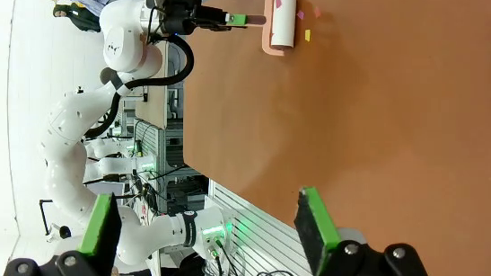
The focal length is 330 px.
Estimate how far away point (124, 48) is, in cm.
66.2
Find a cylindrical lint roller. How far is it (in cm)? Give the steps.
Pixel: (284, 4)
Edges: (272, 21), (295, 22)
Size in pixels = √((295 - 272)² + (22 - 21)²) = 23 px
True size ≈ 4.5 cm
Distance from the camera = focal length · true size / size in pixels = 330 · 4.5 / 23 = 64.6 cm
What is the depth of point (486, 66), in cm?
28.1
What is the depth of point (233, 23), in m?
0.65
